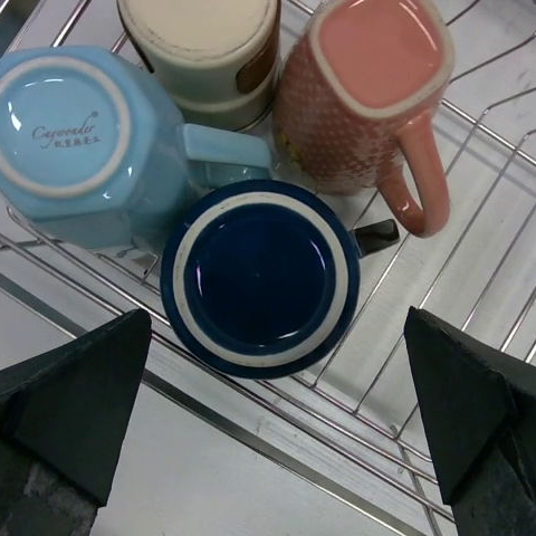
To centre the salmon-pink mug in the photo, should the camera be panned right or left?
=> Right.
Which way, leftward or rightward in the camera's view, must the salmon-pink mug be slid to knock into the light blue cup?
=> Leftward.
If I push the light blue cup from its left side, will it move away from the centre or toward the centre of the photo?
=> Toward the centre.
